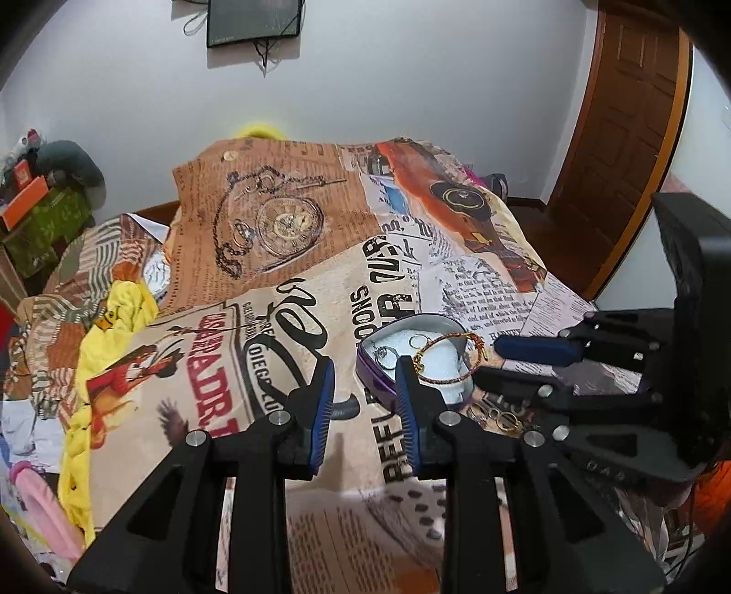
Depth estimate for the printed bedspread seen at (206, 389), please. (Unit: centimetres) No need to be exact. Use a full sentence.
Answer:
By my estimate, the printed bedspread seen at (206, 389) is 21 cm from the camera.
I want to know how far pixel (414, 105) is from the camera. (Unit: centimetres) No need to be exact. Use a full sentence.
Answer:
The estimated depth of pixel (414, 105) from the camera is 120 cm.
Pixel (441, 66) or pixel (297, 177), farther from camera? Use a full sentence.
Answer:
Out of pixel (441, 66) and pixel (297, 177), the one further from the camera is pixel (441, 66).
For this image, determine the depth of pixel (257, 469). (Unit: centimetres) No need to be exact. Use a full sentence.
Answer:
In this image, the depth of pixel (257, 469) is roughly 6 cm.
